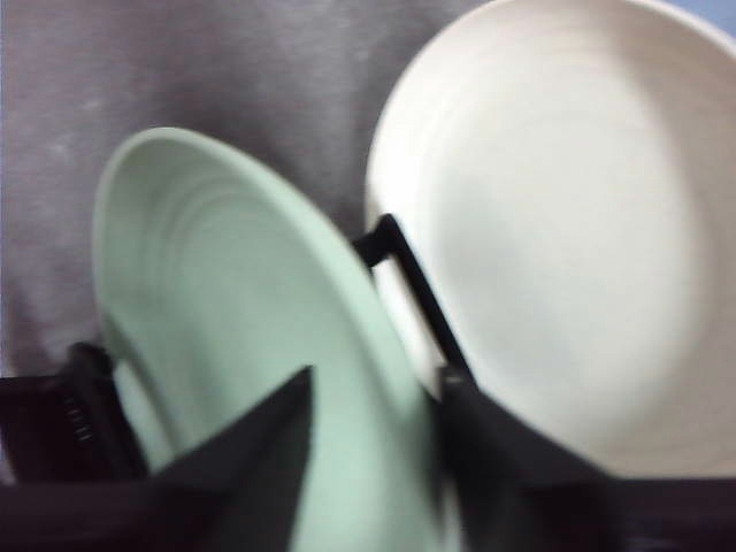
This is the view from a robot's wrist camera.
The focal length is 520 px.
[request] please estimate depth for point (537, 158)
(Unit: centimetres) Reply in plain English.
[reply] Seen from the camera, point (537, 158) lies at a depth of 20.6 cm.
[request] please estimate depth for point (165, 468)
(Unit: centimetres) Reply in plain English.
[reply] Seen from the camera, point (165, 468) lies at a depth of 8.3 cm.
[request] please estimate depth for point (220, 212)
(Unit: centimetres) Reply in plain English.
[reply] Seen from the camera, point (220, 212) lies at a depth of 16.0 cm.
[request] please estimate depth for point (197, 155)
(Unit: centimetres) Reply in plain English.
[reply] Seen from the camera, point (197, 155) lies at a depth of 14.9 cm.
